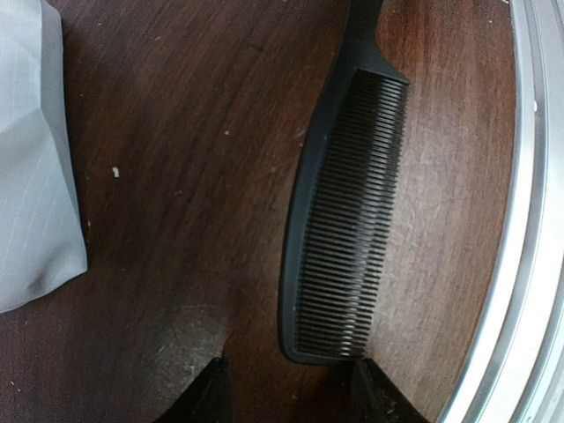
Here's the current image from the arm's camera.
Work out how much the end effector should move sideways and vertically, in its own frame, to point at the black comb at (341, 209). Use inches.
The alignment correction needed for the black comb at (341, 209) in the gripper's frame is 0.6 inches right and 1.9 inches up.

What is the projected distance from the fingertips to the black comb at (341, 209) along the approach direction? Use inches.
The black comb at (341, 209) is 1.2 inches ahead.

